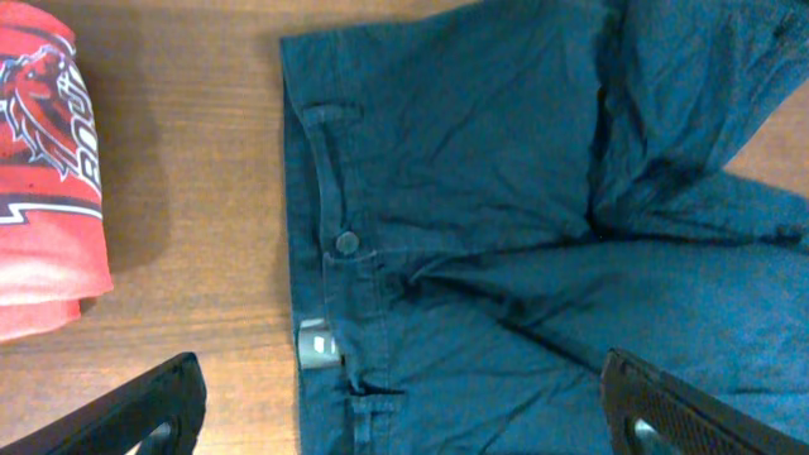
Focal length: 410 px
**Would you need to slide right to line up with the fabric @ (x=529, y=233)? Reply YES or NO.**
YES

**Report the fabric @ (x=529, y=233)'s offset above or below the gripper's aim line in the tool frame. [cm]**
down 7.2 centimetres

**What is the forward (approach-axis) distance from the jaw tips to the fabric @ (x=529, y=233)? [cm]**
21.6 centimetres

